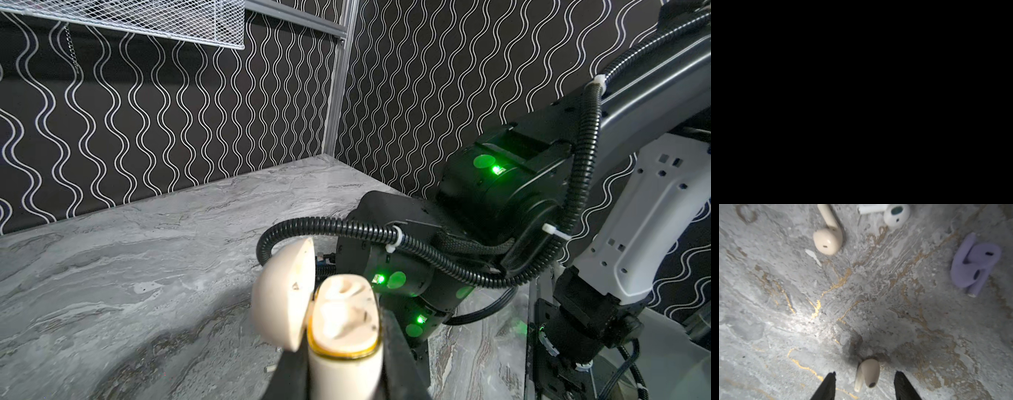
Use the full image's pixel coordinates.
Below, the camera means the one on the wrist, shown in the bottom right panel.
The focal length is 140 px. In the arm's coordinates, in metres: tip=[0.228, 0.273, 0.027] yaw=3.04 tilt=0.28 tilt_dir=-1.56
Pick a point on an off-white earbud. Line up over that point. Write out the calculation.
Off-white earbud: at (868, 371)
Going straight down, the gripper lands at: (864, 372)
Gap right in the image: about 0.004 m
Gap up in the image: about 0.000 m
Image right, in the arm's axes = (cos(yaw), sin(yaw)) = (cos(3.04), sin(3.04)) = (-0.995, 0.101)
Image up, in the arm's axes = (-sin(yaw), cos(yaw)) = (-0.101, -0.995)
Move = gap right * image right + gap up * image up = 0.004 * (-0.995, 0.101) + 0.000 * (-0.101, -0.995) = (-0.004, 0.000) m
New position = tip + move = (0.228, 0.273) + (-0.004, 0.000) = (0.224, 0.273) m
Distance to move = sqrt((-0.004)^2 + 0.000^2) = 0.004 m
Lined up already (within 0.02 m)? 0.004 < 0.02, so yes
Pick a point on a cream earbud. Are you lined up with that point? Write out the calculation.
Cream earbud: at (827, 239)
Going straight down, the gripper lands at: (864, 372)
Gap right in the image: about -0.021 m
Gap up in the image: about 0.085 m
Image right, in the arm's axes = (cos(yaw), sin(yaw)) = (cos(3.04), sin(3.04)) = (-0.995, 0.101)
Image up, in the arm's axes = (-sin(yaw), cos(yaw)) = (-0.101, -0.995)
Move = gap right * image right + gap up * image up = -0.021 * (-0.995, 0.101) + 0.085 * (-0.101, -0.995) = (0.012, -0.087) m
New position = tip + move = (0.228, 0.273) + (0.012, -0.087) = (0.240, 0.186) m
Distance to move = sqrt(0.012^2 + (-0.087)^2) = 0.088 m
Lined up (within 0.02 m)? 0.088 >= 0.02, so no
